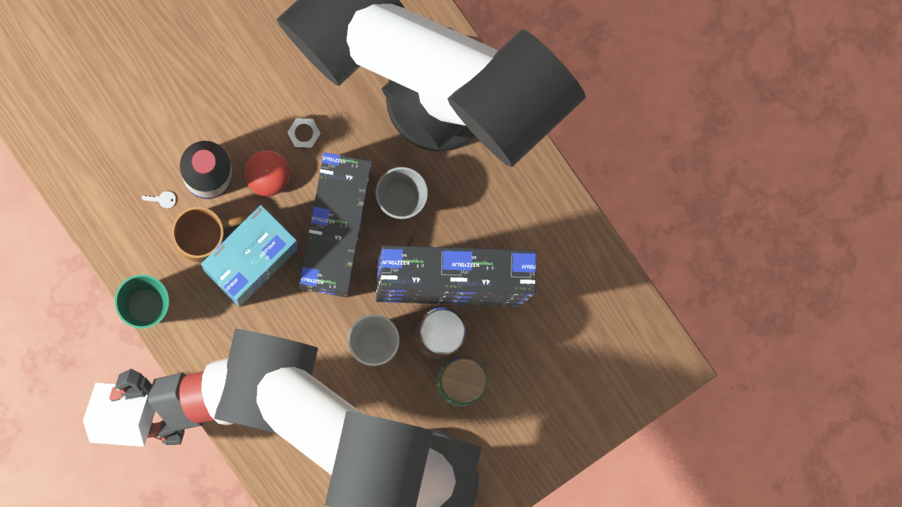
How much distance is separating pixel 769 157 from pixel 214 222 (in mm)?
1187

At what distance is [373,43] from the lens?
12.594 ft

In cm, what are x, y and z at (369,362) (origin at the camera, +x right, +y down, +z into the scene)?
(-10.7, 14.3, 427.0)

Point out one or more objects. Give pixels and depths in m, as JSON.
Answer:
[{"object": "cup", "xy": [401, 193], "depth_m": 4.355}]

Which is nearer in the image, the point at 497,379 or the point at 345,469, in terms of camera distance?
the point at 345,469

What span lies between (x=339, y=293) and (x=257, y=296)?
0.420 ft

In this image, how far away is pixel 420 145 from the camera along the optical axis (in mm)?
4335

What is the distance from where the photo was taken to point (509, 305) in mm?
4348

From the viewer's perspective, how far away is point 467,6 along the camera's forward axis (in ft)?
17.003

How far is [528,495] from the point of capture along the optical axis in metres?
4.338

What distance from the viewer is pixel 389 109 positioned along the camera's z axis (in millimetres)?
4334

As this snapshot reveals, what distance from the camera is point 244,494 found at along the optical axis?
511.1 centimetres

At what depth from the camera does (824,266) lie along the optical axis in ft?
16.991

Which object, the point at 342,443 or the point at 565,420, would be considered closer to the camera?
the point at 342,443

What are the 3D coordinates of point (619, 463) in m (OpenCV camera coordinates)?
(0.267, 0.332, 5.142)

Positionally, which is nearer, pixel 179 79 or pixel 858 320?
pixel 179 79

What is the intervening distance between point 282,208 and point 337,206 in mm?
125

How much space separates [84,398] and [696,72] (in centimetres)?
110.1
